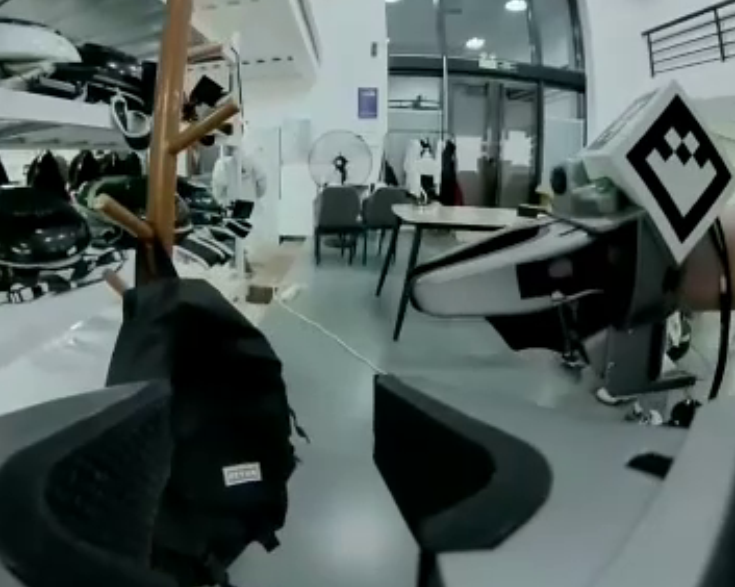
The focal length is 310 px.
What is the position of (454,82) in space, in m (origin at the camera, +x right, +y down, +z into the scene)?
(1.641, -3.352, 4.568)

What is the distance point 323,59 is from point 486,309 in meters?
5.21

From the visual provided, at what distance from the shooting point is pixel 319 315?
2.39 metres

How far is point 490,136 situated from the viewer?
4943 millimetres

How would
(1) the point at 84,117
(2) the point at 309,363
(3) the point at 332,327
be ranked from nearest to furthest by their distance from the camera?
(1) the point at 84,117 → (2) the point at 309,363 → (3) the point at 332,327

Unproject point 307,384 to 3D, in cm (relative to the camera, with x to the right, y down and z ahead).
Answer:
(-30.0, 48.4, 166.2)

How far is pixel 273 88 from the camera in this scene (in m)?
3.99

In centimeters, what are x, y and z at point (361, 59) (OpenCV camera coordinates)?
(9.9, -351.7, 401.7)

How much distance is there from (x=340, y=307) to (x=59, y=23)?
2.45m

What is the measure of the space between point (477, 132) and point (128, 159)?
5.24m

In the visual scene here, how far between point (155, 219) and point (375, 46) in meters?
5.21

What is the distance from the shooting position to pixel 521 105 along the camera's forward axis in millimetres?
4784

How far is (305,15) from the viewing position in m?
2.53

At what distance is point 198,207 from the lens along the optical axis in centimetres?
118.1

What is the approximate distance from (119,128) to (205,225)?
691mm

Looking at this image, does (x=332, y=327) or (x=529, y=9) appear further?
(x=529, y=9)

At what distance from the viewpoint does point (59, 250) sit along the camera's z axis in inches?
18.98

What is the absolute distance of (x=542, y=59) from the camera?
447.4 cm

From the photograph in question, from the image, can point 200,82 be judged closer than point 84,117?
No

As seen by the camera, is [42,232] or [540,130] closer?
[42,232]

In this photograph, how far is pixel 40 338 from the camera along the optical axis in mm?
390

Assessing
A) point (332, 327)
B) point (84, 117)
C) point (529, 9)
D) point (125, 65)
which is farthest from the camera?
point (529, 9)

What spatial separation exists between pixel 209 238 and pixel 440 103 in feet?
16.10
